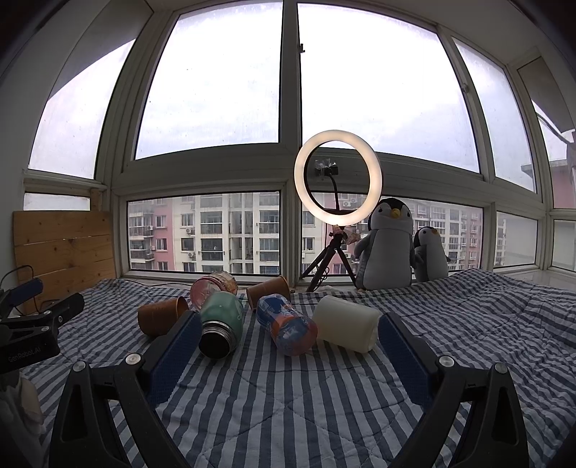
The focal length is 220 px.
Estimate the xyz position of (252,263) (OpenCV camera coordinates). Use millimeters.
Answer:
(-129, 46, 767)

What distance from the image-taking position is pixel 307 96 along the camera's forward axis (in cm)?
67.3

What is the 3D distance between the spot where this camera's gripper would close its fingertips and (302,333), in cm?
19.3

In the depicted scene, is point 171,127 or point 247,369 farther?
point 171,127

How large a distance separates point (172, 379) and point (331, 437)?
0.17 meters

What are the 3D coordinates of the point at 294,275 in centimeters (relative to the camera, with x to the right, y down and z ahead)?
(1.7, 8.1, 71.1)

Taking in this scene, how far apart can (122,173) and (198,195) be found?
357 millimetres

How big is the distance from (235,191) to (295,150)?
23.9 cm

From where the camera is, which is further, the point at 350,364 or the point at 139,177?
the point at 139,177

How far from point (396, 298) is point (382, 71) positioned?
0.90 m

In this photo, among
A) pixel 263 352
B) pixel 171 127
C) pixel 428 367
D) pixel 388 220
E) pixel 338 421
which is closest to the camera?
pixel 428 367

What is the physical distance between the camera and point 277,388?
229 mm

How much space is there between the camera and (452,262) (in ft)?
2.50

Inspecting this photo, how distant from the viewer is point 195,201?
735 millimetres

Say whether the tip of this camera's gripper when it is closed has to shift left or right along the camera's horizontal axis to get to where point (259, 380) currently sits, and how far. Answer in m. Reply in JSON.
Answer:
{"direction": "left", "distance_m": 0.039}

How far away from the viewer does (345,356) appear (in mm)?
298

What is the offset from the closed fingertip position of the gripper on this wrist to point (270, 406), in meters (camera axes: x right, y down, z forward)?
(-0.021, 0.132, 0.066)

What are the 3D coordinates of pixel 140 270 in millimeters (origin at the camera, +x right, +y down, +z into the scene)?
(-614, 85, 771)

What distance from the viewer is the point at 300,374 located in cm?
25.8

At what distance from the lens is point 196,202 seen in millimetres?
736

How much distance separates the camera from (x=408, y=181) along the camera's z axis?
65.7 centimetres

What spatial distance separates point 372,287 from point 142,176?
2.881 ft

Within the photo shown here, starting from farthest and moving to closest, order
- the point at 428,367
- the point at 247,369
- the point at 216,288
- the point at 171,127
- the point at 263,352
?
the point at 171,127 > the point at 216,288 > the point at 263,352 > the point at 247,369 > the point at 428,367

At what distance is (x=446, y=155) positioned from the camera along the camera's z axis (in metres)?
0.70

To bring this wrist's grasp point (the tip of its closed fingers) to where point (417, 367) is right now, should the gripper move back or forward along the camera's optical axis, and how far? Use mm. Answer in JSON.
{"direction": "back", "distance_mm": 63}

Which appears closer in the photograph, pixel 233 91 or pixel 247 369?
pixel 247 369

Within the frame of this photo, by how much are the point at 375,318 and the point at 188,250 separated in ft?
2.26
